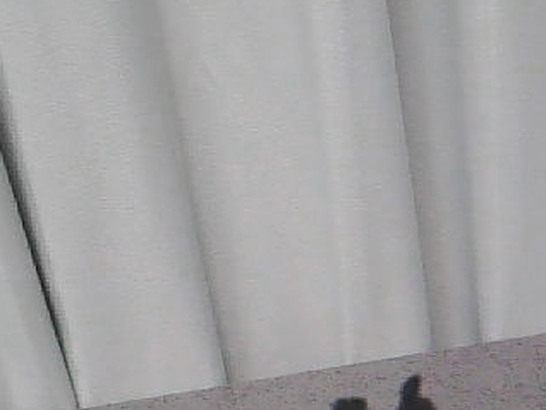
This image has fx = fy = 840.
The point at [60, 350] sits 62.4 centimetres from the camera.
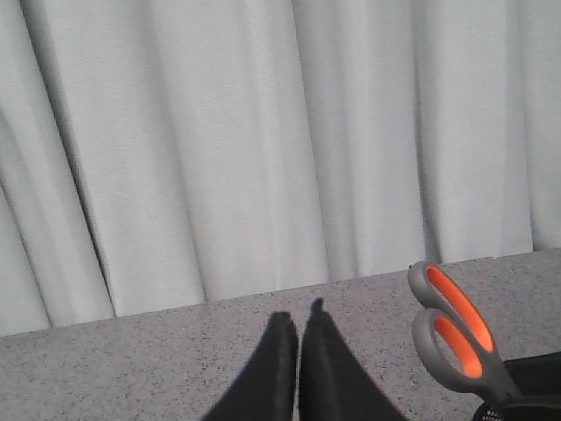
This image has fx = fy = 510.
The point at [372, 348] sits 52.2 centimetres from the camera.
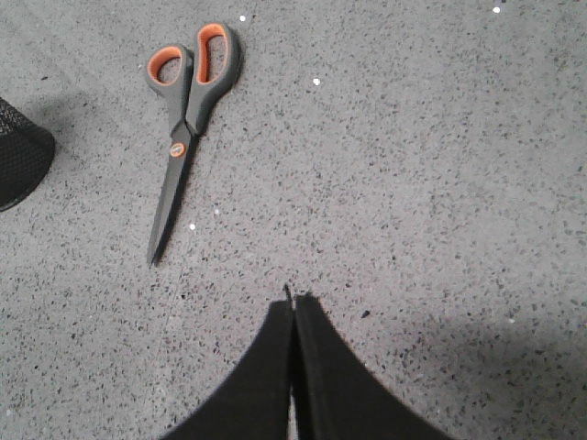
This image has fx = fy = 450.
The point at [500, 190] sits 23.0 centimetres from the camera.
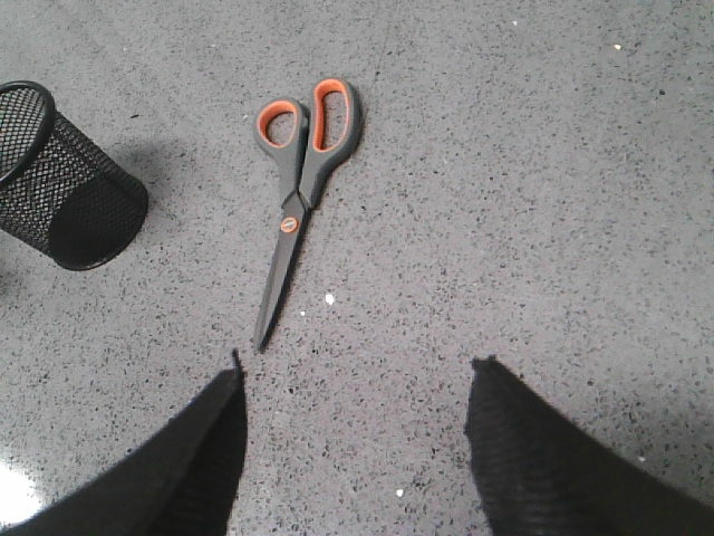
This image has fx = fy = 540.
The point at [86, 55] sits 51.0 centimetres from the camera.
